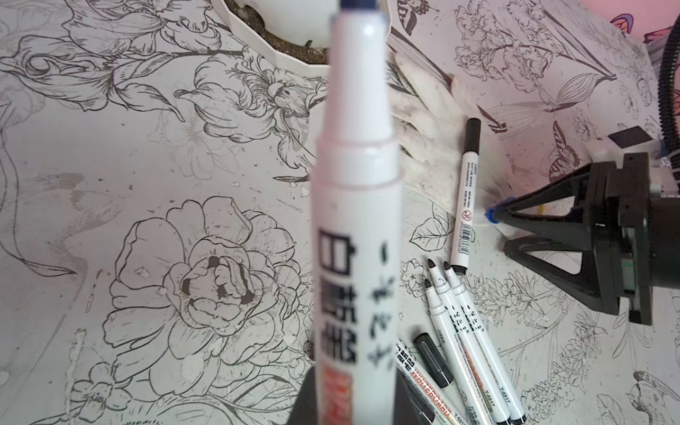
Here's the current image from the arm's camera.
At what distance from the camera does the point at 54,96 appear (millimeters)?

That's 204 mm.

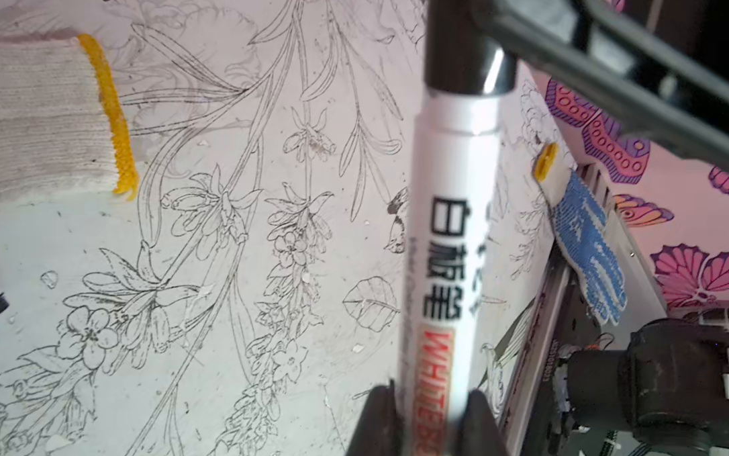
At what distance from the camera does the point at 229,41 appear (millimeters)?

That's 271 mm.

